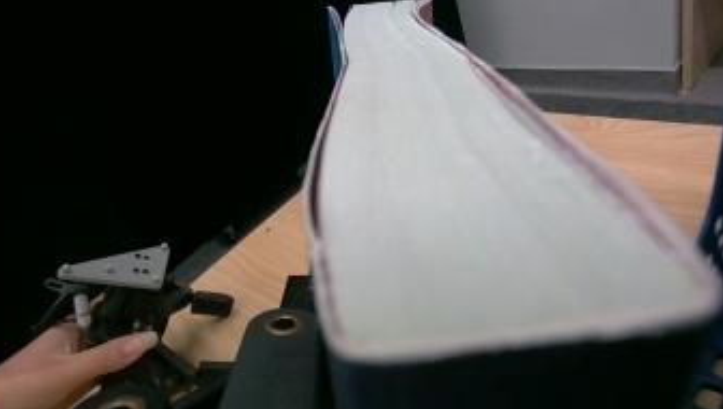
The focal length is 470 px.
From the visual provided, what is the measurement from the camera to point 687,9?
1284 mm

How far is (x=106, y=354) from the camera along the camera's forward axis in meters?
0.358

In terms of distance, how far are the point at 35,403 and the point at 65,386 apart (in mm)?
22

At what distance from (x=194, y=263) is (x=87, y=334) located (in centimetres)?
138.9

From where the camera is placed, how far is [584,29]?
1478 mm

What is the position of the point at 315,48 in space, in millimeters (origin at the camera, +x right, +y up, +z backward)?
(-160, 540, -1633)

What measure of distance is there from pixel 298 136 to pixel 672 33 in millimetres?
1198

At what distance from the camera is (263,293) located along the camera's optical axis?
0.490 metres

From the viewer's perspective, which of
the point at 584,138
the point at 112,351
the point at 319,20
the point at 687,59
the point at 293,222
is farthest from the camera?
the point at 319,20

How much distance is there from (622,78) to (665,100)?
14.6 centimetres

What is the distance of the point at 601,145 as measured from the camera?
1.531 ft

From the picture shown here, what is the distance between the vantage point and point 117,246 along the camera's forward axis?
134.0 cm

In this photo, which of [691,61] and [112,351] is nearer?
[112,351]

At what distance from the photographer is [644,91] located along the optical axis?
148.3 cm

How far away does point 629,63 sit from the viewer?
4.817ft

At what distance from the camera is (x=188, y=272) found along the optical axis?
5.414 ft

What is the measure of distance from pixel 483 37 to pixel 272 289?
149.5 cm

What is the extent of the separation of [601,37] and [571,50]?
0.100 meters

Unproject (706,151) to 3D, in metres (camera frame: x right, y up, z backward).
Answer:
(0.299, 0.046, -0.406)

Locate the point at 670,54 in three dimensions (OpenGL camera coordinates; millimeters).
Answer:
(905, 438, -1384)

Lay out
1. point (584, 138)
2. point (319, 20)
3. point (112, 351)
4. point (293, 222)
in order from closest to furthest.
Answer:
point (112, 351)
point (584, 138)
point (293, 222)
point (319, 20)

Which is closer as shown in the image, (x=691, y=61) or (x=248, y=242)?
(x=248, y=242)
